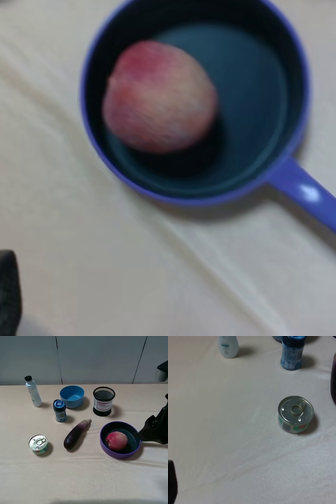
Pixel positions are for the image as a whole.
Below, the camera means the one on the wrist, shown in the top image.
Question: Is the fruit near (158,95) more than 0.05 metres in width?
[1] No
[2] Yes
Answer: [2] Yes

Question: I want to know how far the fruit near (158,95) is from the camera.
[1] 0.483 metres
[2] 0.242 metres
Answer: [2] 0.242 metres

